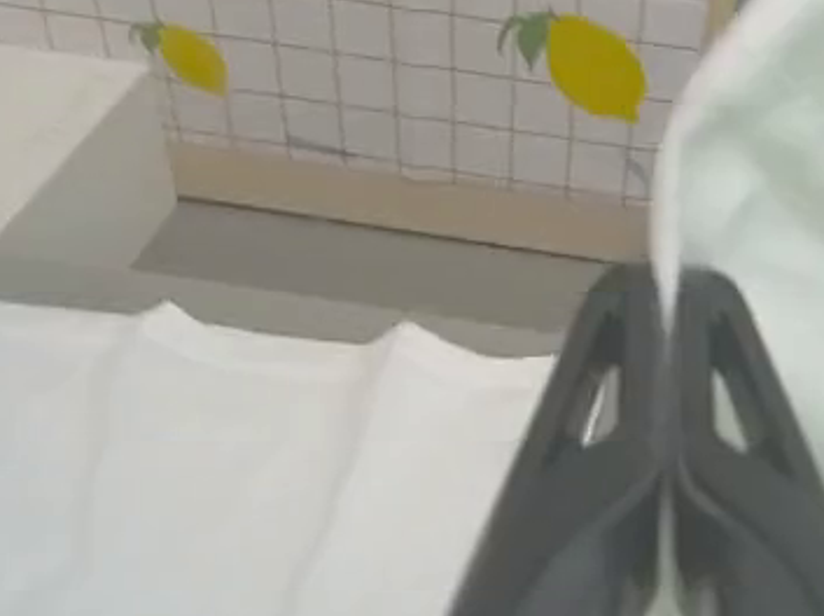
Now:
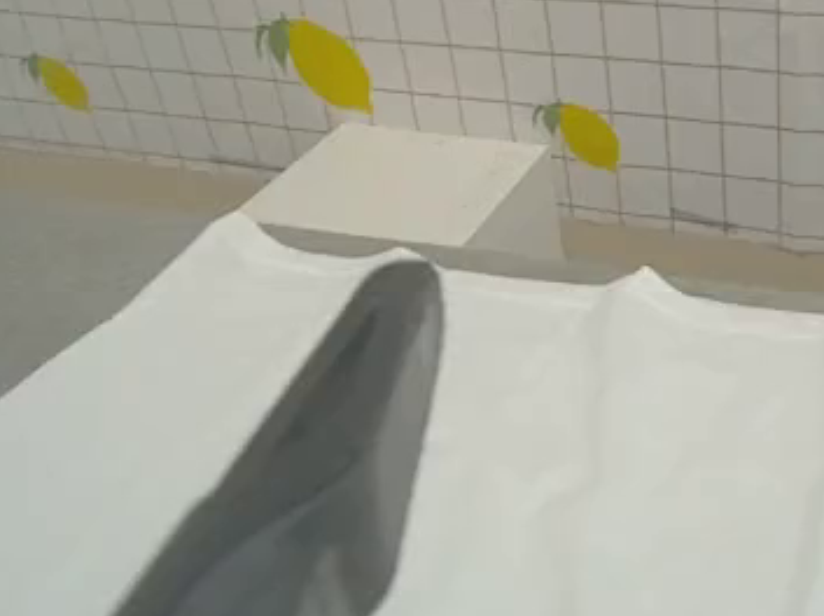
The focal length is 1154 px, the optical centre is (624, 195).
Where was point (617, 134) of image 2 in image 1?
[223, 57]
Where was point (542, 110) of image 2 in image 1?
[139, 29]
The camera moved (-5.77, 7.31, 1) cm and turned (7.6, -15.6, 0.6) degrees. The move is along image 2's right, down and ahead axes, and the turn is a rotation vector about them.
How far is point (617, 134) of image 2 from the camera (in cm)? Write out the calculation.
Match in image 1: (223, 57)
Lens distortion: small
Corrected for the turn = (223, 57) rotated by (-7.6, 15.6, -0.6) degrees = (553, 217)
Shift in y = 217 - 134 = 83 px
Pixels from centre = 217 - 195 = 22 px
Depth = (focal length * move down - pixels from centre * move ahead) / shift = (1154 * 7.31 - 22 * 1) / 83 = (8435.74 - 22) / 83 = 8413.74 / 83 = 101.4 cm
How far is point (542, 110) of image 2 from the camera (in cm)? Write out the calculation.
Match in image 1: (139, 29)
Lens distortion: small
Corrected for the turn = (139, 29) rotated by (-7.6, 15.6, -0.6) degrees = (481, 193)
Shift in y = 193 - 110 = 83 px
Pixels from centre = 193 - 195 = -2 px
Depth = (focal length * move down - pixels from centre * move ahead) / shift = (1154 * 7.31 - (-2) * 1) / 83 = (8435.74 - (-2)) / 83 = 8437.74 / 83 = 101.7 cm
